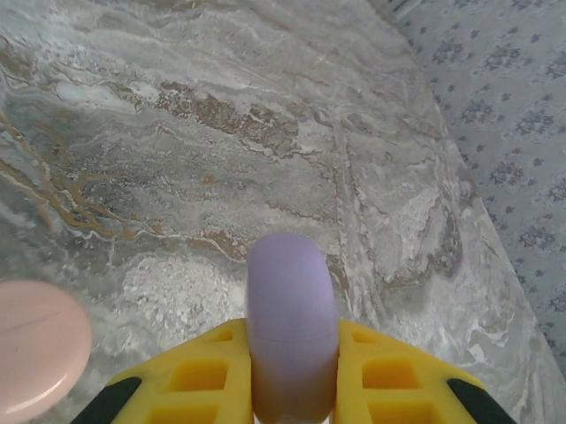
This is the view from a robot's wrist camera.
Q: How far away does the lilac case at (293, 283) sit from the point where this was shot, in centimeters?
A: 7.1
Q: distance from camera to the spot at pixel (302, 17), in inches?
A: 14.5
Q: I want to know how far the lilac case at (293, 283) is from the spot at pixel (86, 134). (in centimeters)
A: 16.1
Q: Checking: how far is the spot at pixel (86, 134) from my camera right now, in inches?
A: 7.1
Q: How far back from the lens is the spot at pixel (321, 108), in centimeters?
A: 33.3
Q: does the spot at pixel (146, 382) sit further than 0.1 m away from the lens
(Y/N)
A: N
